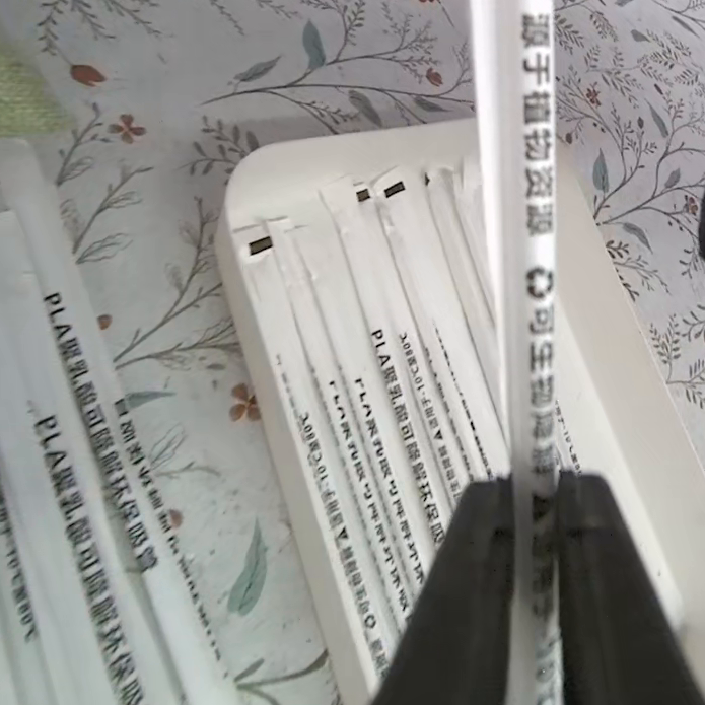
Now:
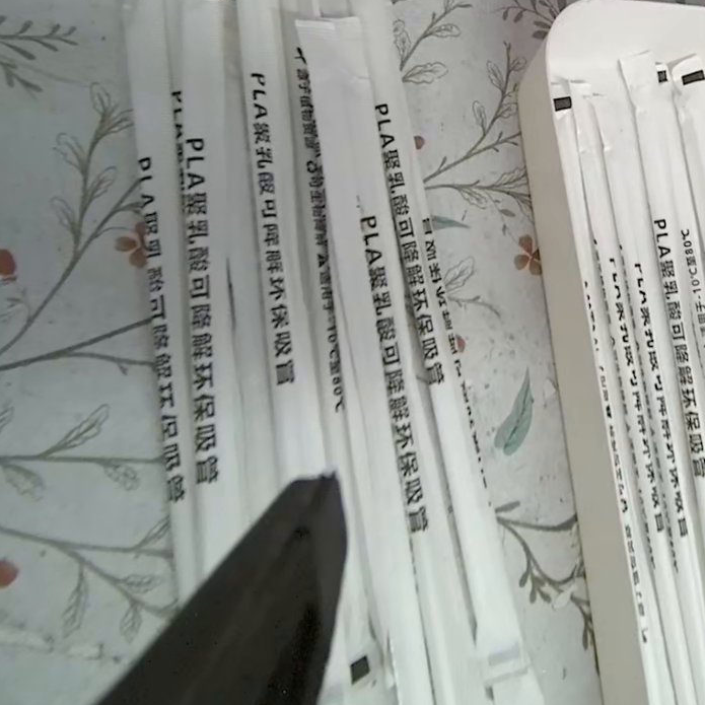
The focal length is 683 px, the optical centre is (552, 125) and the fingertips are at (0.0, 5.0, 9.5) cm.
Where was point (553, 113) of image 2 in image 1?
[246, 259]
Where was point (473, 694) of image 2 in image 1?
out of view
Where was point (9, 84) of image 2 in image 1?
out of view
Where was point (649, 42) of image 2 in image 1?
[343, 167]
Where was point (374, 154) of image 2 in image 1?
[48, 349]
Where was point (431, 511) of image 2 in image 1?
out of view
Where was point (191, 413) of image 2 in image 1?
out of view
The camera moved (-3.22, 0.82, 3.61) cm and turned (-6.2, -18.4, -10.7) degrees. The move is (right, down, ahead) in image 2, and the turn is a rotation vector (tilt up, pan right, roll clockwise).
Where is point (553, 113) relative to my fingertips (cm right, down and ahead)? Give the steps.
Match in image 1: (246, 259)
Lens distortion: small
Without the rotation = (246, 259) rotated by (6.2, 18.4, 10.7) degrees = (474, 141)
Disparity in x = 474 - 553 = -79 px
Pixels from centre = 474 - 552 = -78 px
Depth = (focal length · move right - pixels from centre · move ahead) / disparity = (683 · (-3.22) - (-78) · 3.61) / (-79) = (-2199.26 - (-281.58)) / (-79) = -1917.68 / (-79) = 24.3 cm
Right of the camera = (x - centre x) · depth / focal length = (553 - 552) · 24.3 / 683 = 0.0 cm
Down from the camera = (y - centre y) · depth / focal length = (113 - 125) · 24.3 / 683 = -0.4 cm
Offset = (right, down, depth) - fingertips = (0.0, -0.4, 24.3) - (0.0, 5.0, 9.5) = (0.0, -5.4, 14.8) cm
Between the fingers? no
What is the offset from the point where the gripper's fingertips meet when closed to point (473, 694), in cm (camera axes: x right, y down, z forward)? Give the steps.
Match in image 1: out of view, so can't triangulate
Depth by eye ≈ 19.9 cm
Right of the camera ≈ -2.3 cm
Down from the camera ≈ 15.6 cm
Offset = (right, down, depth) - fingertips = (-2.3, 15.6, 19.9) - (0.0, 5.0, 9.5) = (-2.3, 10.6, 10.4) cm
Between the fingers? no
